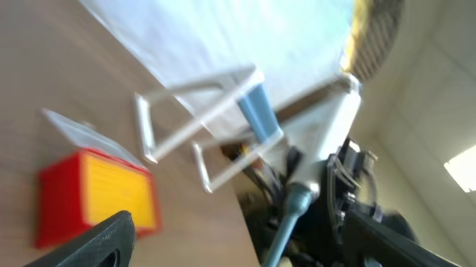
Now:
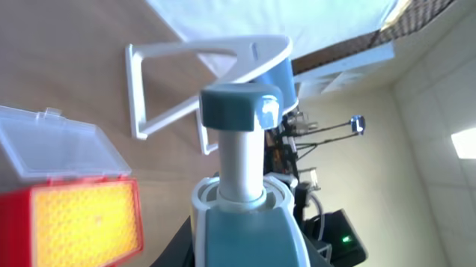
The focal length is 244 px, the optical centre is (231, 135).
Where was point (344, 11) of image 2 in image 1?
[305, 63]
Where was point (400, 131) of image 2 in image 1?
[398, 174]
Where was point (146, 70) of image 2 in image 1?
[151, 116]
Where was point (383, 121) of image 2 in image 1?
[378, 167]
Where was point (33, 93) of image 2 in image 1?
[75, 113]
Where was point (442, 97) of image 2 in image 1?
[423, 135]
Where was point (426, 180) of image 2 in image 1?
[442, 221]
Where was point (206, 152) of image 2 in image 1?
[210, 190]
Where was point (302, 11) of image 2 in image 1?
[272, 67]
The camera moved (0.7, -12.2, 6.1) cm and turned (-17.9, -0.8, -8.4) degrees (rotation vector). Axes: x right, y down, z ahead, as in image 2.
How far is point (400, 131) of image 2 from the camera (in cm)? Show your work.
In image 1: (398, 174)
Lens distortion: small
Without the rotation = (398, 174) rotated by (17.9, 0.8, 8.4) degrees = (398, 122)
Shift in y = 122 − 131 = -9 px, too small to triangulate
Estimated depth ≈ 346.3 cm
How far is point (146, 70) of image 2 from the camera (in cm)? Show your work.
In image 1: (151, 116)
Lens distortion: small
Without the rotation = (151, 116) rotated by (17.9, 0.8, 8.4) degrees = (158, 23)
Shift in y = 23 − 70 = -47 px
Pixels from centre = 23 − 135 = -112 px
Depth = (focal length × move down − pixels from centre × move ahead) ÷ shift = (244 × (-12.2) − (-112) × 6.1) ÷ (-47) = (-2976.8 − (-683.2)) ÷ (-47) = -2293.6 ÷ (-47) = 48.8 cm
